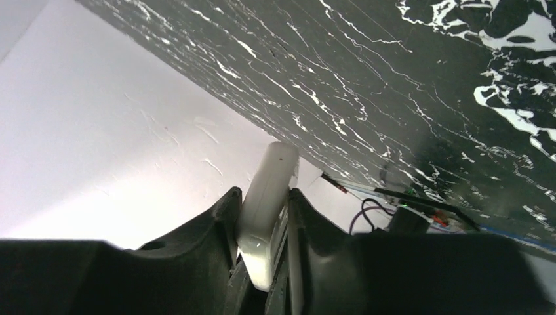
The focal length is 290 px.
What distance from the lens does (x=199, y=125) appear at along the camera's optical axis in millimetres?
690

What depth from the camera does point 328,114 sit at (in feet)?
1.170

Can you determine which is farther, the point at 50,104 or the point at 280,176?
the point at 50,104

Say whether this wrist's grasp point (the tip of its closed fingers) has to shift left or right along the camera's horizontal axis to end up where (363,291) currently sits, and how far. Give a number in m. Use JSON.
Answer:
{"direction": "right", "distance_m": 0.018}

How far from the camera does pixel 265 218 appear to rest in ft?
0.394

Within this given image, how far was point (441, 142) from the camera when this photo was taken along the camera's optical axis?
25.5 centimetres

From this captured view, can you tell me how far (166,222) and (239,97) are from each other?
1.189 feet

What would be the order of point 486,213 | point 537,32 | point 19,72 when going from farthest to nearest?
point 19,72 → point 486,213 → point 537,32

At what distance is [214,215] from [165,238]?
23 mm

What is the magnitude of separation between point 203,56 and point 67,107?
38.9 centimetres

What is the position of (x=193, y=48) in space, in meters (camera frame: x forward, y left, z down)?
(0.429, 0.130, -0.169)

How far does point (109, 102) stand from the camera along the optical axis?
63.1cm

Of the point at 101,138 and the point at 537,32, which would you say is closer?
the point at 537,32

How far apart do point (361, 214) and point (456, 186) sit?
0.529 meters

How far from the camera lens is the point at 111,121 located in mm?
635

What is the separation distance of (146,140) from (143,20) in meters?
0.296

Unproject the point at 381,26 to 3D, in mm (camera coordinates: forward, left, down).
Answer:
(170, -62, -81)

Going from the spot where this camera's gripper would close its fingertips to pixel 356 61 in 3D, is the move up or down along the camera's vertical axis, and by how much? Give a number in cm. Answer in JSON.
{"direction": "up", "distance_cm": 9.4}

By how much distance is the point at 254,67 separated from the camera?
353mm

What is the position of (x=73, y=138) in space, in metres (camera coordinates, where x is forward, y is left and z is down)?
(0.615, 0.448, -0.047)

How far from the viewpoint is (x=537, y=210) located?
0.267 meters

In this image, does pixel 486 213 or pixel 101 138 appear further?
pixel 101 138

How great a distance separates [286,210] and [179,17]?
0.315m

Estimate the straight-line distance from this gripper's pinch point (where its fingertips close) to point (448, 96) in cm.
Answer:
14.5

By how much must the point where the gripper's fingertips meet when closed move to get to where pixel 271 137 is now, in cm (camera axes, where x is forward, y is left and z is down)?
(59.3, 1.0, -7.7)

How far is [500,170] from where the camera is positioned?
0.241 metres

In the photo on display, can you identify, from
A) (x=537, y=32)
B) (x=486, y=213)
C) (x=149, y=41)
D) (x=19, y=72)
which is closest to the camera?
(x=537, y=32)
